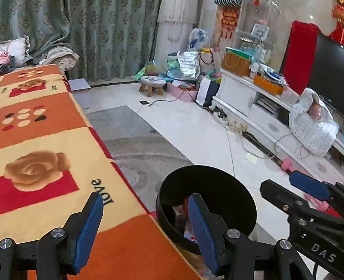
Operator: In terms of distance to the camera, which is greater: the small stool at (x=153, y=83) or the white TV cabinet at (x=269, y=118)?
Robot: That's the small stool.
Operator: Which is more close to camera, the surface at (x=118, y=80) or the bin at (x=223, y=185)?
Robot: The bin at (x=223, y=185) is the nearer one.
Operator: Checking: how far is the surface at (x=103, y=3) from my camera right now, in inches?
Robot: The depth is 63.0 inches.
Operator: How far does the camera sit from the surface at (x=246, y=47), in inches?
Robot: 65.2 inches or so.
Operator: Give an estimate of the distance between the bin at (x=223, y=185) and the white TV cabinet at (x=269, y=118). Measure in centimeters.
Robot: Roughly 130.9 centimeters in a straight line.
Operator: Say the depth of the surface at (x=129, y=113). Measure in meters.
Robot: Estimated at 1.531 meters.
